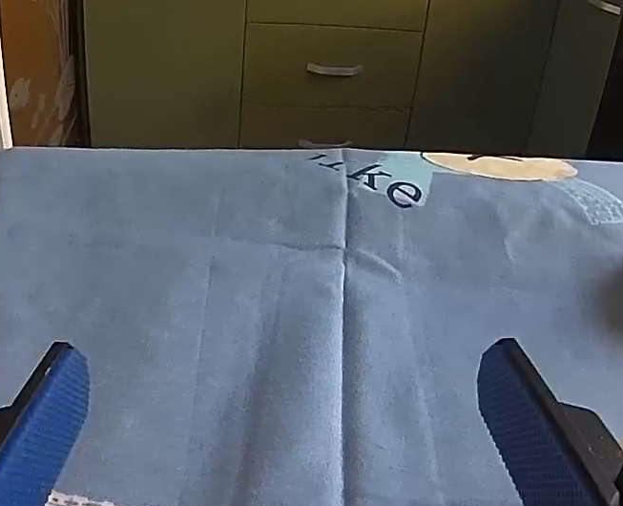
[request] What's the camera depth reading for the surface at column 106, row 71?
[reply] Looks like 133.6 centimeters.
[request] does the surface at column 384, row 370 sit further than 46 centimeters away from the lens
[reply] No.
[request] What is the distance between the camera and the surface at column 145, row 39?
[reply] I'd estimate 130.9 centimeters.
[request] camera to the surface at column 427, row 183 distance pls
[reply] I'd estimate 33.2 centimeters.
